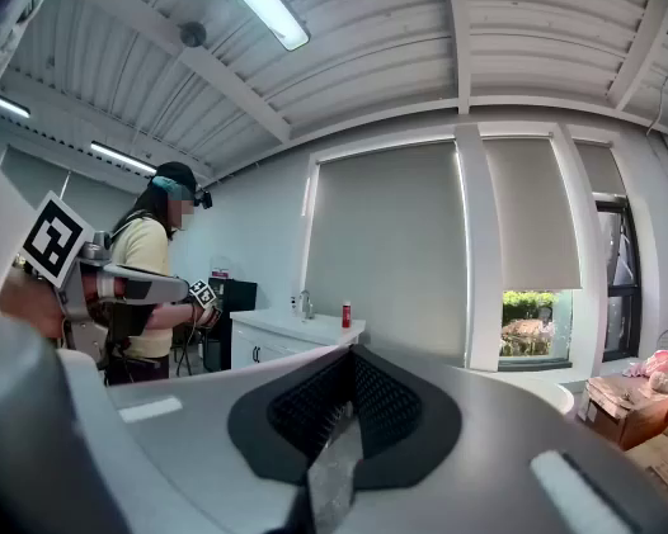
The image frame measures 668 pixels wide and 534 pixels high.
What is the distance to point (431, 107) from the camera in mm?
1243

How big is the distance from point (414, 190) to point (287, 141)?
154.9 centimetres

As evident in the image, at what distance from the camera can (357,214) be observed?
1.81 meters

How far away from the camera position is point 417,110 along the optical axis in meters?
1.32

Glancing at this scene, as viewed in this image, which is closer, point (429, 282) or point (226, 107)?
point (429, 282)

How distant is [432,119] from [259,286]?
2.47 metres

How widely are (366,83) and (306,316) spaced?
2182 millimetres

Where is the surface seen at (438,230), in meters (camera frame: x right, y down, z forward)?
(0.869, -0.300, 1.435)

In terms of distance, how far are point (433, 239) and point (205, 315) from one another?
1584mm

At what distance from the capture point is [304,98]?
151.1 cm

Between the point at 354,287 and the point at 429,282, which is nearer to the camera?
the point at 429,282

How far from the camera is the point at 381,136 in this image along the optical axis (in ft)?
5.26

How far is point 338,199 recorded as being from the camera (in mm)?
1933

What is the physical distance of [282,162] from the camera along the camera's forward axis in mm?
2242

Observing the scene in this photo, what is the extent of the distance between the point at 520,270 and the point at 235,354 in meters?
2.40

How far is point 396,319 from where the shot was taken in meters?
1.52

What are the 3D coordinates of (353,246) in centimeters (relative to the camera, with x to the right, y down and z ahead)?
(18.3, -19.1, 178.4)

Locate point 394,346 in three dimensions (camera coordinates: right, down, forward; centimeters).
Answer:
(49.1, 67.5, 150.1)

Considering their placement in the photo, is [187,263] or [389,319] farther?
[187,263]

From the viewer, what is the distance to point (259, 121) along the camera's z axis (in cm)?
163.6

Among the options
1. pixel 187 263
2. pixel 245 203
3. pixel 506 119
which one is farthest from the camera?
pixel 187 263

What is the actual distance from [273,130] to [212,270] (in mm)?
1811

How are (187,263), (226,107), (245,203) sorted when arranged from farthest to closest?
(187,263) > (245,203) > (226,107)
